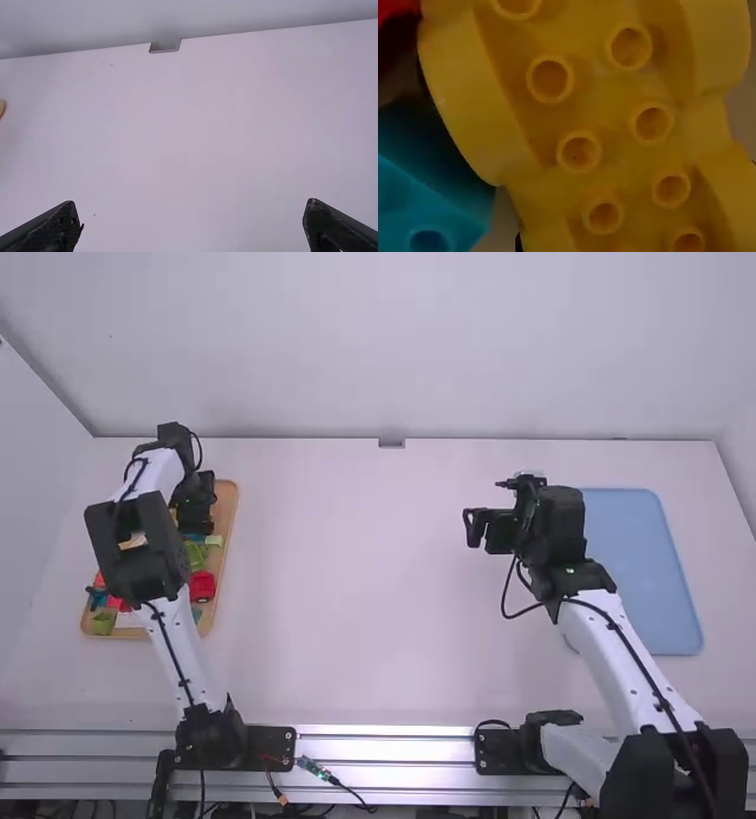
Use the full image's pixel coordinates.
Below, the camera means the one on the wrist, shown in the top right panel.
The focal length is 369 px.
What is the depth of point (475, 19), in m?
0.062
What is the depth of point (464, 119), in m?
0.065
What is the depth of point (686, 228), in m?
0.085
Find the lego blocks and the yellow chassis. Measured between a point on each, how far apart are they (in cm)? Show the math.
Lego blocks: at (615, 88), depth ~ 7.2 cm
Yellow chassis: at (624, 158), depth ~ 7.7 cm
Difference across the image ~ 1.4 cm
Depth difference = 7.7 - 7.2 = 0.5 cm
Straight-line distance = sqrt(difference across the image**2 + depth difference**2) = sqrt(1.4**2 + 0.5**2) = 1.5 cm
